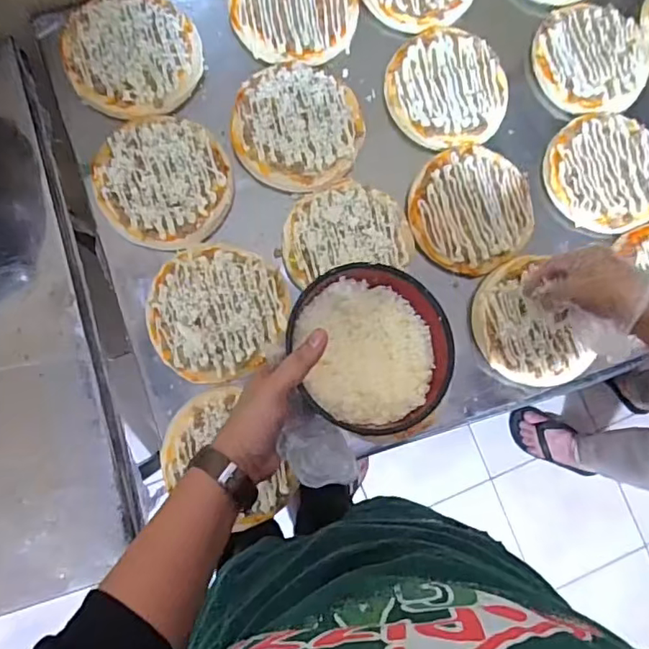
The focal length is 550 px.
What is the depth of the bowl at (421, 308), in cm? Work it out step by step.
Edges: (365, 262), (366, 437)
Physical span ≈ 15.1 cm
Span in the image = √((366 − 365)² + (437 − 262)²) = 175 px
Distance = focal length × physical span ÷ span in the image = 550 × 15.1 ÷ 175 = 47.5 cm
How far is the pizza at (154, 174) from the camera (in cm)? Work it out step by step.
Edges: (91, 181), (233, 181)
Physical span ≈ 15.8 cm
Span in the image = 233 − 91 = 142 px
Distance = focal length × physical span ÷ span in the image = 550 × 15.8 ÷ 142 = 61.2 cm
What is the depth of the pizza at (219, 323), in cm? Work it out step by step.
Edges: (145, 314), (289, 314)
Physical span ≈ 15.6 cm
Span in the image = 289 − 145 = 144 px
Distance = focal length × physical span ÷ span in the image = 550 × 15.6 ÷ 144 = 59.6 cm
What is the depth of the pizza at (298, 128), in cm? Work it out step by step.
Edges: (230, 128), (366, 128)
Physical span ≈ 15.6 cm
Span in the image = 366 − 230 = 136 px
Distance = focal length × physical span ÷ span in the image = 550 × 15.6 ÷ 136 = 63.1 cm
